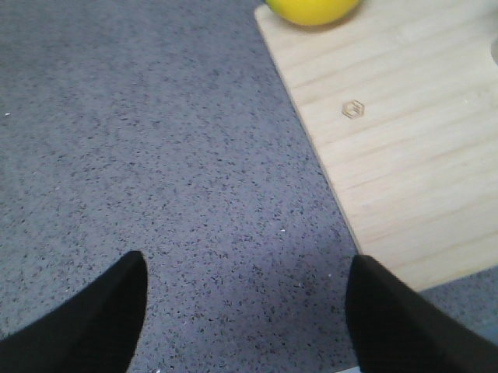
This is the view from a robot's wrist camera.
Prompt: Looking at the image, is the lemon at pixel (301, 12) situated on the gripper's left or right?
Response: Right, that's it.

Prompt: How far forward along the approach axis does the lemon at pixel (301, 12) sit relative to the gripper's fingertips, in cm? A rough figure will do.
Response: Approximately 24 cm.

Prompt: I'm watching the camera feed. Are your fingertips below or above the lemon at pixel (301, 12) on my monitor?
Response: In the image, the fingertips are below the lemon at pixel (301, 12).

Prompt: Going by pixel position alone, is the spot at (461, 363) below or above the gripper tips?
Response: The spot at (461, 363) appears below the gripper tips in the image.

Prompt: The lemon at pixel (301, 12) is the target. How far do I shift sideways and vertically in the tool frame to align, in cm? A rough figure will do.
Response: It's 5 cm to the right and 8 cm up.

